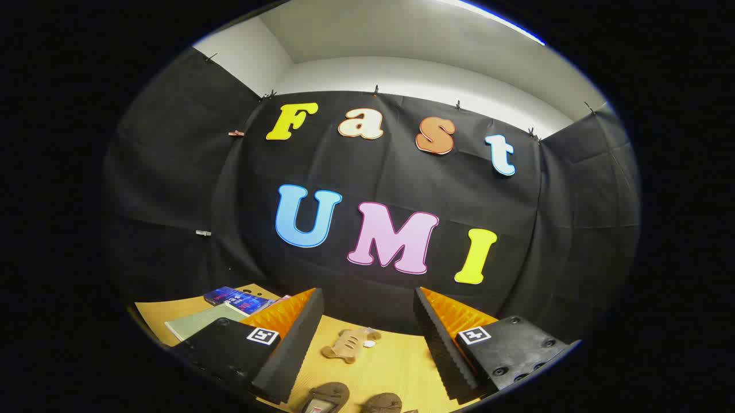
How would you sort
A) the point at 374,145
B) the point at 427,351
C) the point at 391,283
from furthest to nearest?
the point at 374,145, the point at 391,283, the point at 427,351

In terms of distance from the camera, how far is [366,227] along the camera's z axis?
2.697 feet

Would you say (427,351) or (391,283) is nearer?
(427,351)

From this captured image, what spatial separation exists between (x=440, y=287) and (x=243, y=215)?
1157mm

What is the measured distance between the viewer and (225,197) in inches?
37.50

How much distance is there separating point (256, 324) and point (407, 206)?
2.560 feet

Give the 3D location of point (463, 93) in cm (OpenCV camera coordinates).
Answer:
(61.1, -92.5, 89.8)

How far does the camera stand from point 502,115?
2.729 ft

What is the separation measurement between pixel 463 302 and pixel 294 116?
1.546m

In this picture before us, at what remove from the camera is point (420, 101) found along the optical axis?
87.8cm

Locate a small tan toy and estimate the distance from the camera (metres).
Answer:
(351, 344), 0.464 metres

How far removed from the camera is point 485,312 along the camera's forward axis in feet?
2.270

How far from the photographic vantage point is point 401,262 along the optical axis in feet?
2.562

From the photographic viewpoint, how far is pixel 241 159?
1.005 meters

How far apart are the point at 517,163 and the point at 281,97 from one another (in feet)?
5.471

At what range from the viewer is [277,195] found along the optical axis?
36.00 inches

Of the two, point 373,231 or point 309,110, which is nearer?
point 373,231

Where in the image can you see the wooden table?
(396, 367)

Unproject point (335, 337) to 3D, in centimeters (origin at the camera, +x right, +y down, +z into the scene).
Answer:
(-14.2, 53.8, 55.6)
